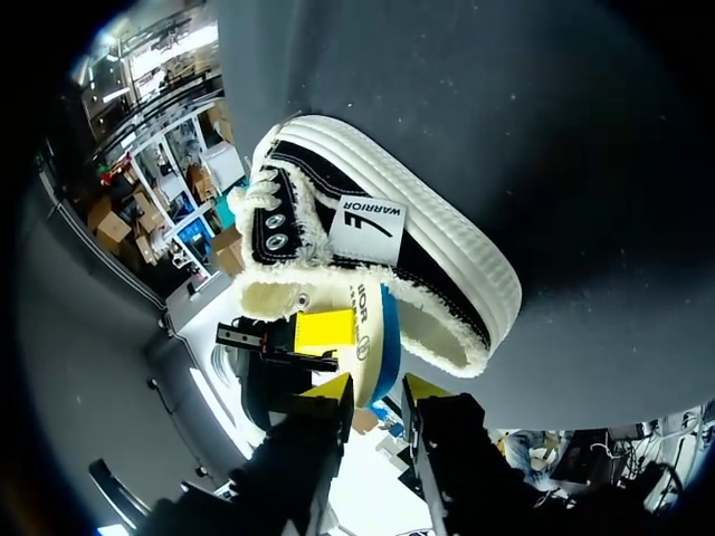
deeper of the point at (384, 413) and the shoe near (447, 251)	The point at (384, 413)
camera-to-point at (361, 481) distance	2.340m
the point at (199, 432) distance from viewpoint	1.879m
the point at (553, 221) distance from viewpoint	0.078m
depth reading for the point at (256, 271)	0.093m
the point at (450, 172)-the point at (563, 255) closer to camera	The point at (563, 255)
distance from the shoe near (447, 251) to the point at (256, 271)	0.086m
